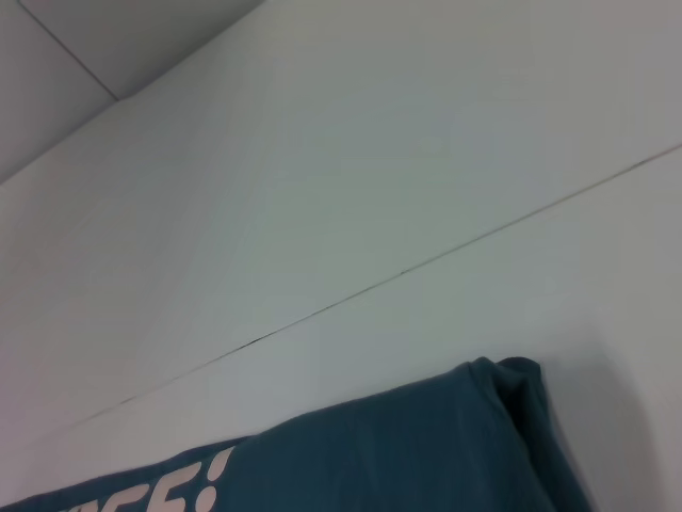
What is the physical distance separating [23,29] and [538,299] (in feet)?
2.765

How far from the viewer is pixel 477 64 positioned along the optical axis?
1.521 ft

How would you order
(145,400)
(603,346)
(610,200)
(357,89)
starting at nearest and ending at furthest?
(603,346) < (610,200) < (145,400) < (357,89)

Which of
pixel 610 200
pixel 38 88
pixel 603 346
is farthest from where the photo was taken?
pixel 38 88

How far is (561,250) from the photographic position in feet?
1.042

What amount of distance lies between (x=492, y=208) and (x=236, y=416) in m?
0.190

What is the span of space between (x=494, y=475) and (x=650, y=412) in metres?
0.069

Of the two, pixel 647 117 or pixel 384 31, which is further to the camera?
pixel 384 31

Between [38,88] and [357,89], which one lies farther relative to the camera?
[38,88]

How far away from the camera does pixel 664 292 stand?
10.76 inches

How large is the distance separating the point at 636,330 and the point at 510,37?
265mm

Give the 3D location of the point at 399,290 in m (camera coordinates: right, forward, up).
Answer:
(0.029, 0.365, -0.018)

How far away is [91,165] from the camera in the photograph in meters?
0.851

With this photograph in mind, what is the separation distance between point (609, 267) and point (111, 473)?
32.2cm

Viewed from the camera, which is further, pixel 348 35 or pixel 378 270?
pixel 348 35

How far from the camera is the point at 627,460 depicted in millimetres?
241

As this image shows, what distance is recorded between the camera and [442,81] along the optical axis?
0.476m

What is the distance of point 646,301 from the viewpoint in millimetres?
276

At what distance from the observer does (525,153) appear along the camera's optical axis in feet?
1.234

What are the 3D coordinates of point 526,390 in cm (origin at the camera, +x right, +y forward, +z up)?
(7.1, 25.7, -5.2)

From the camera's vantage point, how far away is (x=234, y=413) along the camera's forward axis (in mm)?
381

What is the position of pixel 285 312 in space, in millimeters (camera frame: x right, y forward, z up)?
(-40, 414, -34)

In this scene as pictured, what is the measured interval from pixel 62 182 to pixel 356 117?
531 mm
